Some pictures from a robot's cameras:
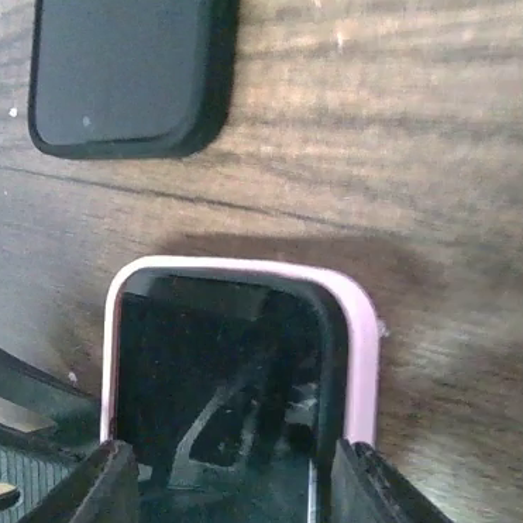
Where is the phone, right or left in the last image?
left
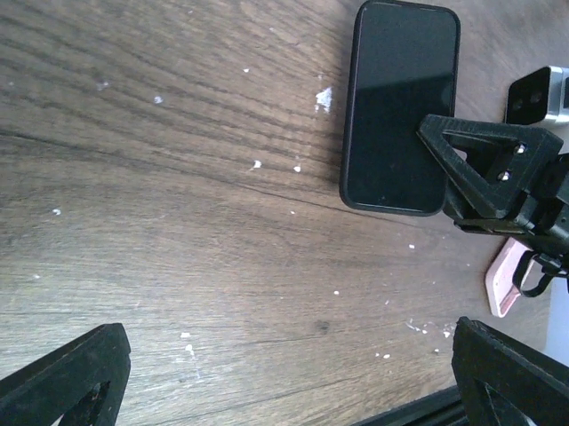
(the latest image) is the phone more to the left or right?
right
